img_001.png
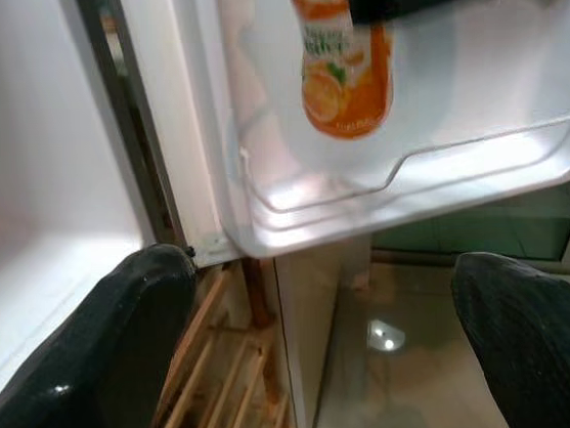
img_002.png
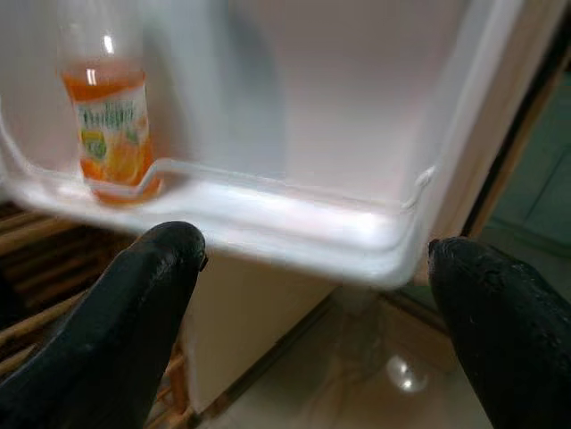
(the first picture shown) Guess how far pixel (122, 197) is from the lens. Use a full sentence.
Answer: The camera is separated from pixel (122, 197) by 13 in.
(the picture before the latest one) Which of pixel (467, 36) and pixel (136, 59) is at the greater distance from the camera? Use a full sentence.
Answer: Between pixel (467, 36) and pixel (136, 59), the object deeper in the scene is pixel (467, 36).
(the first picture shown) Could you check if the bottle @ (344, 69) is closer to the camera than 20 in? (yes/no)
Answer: yes
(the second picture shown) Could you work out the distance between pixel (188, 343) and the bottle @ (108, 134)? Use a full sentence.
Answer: The distance from pixel (188, 343) to the bottle @ (108, 134) is 19 in.
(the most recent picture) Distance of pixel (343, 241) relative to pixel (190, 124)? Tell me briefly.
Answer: Straight-line distance, pixel (190, 124) to pixel (343, 241): 6 in.
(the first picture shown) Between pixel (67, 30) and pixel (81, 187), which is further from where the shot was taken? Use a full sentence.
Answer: Ranking pixel (81, 187) and pixel (67, 30) by depth, the farther comes out as pixel (81, 187).
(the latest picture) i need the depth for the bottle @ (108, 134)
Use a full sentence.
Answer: The z-distance from the camera to the bottle @ (108, 134) is 9 in.
